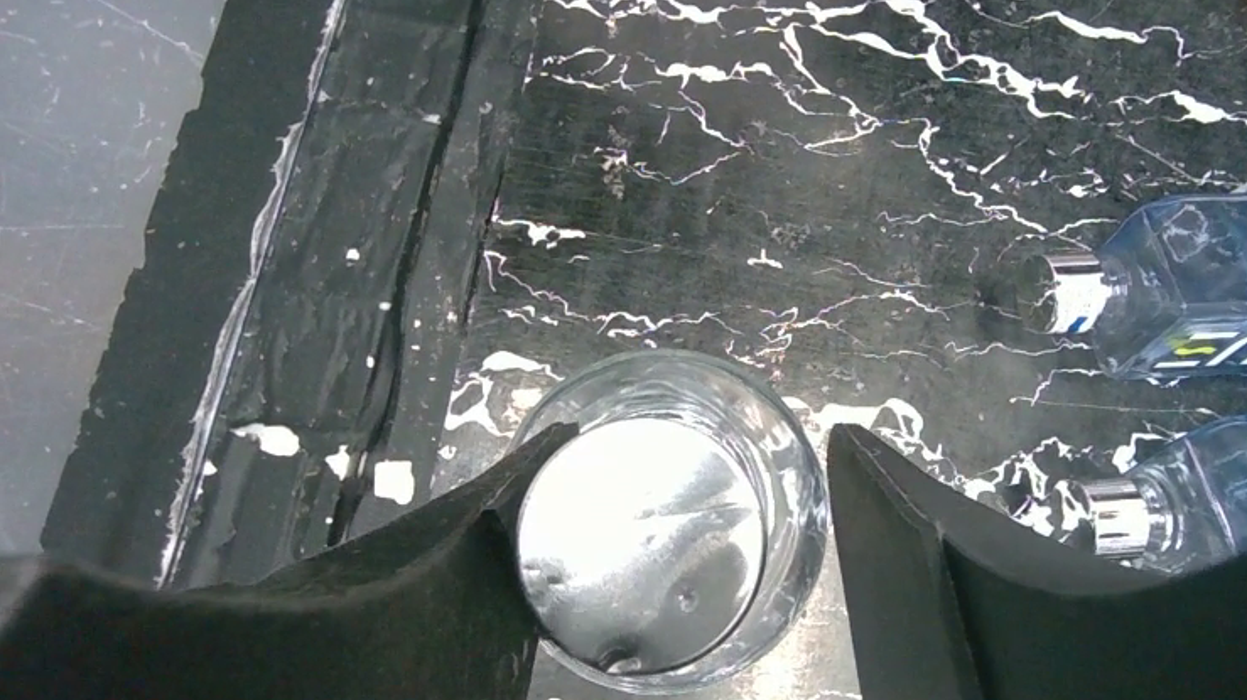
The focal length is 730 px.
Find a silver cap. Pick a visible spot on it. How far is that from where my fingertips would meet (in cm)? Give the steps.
Where the fingertips would meet: pixel (704, 435), depth ≈ 14.9 cm
Silver cap: pixel (1062, 292), depth ≈ 29.0 cm
Ahead = object depth - fingertip depth = 29.0 - 14.9 = 14.1 cm
Right of the fingertips ≈ 14.1 cm
Down from the fingertips ≈ -3.8 cm
Distance = √(ahead² + right² + down²) = √(14.1² + 14.1² + (-3.8)²) = 20.3 cm
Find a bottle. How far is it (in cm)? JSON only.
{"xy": [1241, 282], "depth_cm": 27.6}
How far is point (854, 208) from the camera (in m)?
0.359
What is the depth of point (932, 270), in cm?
35.4
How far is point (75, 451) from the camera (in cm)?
31.8
